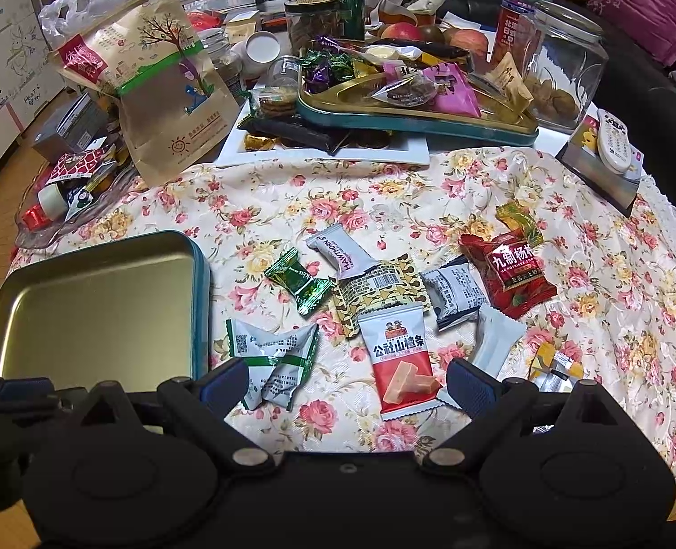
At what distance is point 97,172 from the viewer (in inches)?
12.17

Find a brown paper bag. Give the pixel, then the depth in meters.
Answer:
[172,102], 0.301 meters

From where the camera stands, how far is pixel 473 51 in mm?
420

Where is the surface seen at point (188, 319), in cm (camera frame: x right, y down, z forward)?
(-12.3, 3.6, 25.4)

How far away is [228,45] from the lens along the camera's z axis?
13.70 inches

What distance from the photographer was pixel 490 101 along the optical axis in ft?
1.119

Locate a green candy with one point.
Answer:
(300, 281)

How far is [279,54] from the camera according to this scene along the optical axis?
0.395 m

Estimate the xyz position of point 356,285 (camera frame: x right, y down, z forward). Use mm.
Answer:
(14, 8, 248)

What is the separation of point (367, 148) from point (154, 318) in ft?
0.882

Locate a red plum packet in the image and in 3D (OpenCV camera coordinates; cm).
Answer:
(509,272), at (13.1, -0.2, 23.4)

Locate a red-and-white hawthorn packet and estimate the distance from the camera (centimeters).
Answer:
(401,362), 21.9 centimeters

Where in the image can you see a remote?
(614, 140)

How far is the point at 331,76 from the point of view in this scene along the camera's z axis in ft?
1.020

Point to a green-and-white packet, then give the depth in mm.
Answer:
[275, 367], 203 mm

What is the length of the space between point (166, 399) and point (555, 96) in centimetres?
53.3

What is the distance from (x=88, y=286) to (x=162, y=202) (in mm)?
119

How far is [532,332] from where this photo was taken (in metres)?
0.236

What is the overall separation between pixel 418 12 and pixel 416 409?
2.233ft

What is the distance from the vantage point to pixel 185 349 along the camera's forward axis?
0.240m

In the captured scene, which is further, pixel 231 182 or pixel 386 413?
pixel 231 182

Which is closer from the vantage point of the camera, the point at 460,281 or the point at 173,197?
the point at 460,281

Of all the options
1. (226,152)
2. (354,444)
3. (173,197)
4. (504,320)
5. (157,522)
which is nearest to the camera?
(157,522)
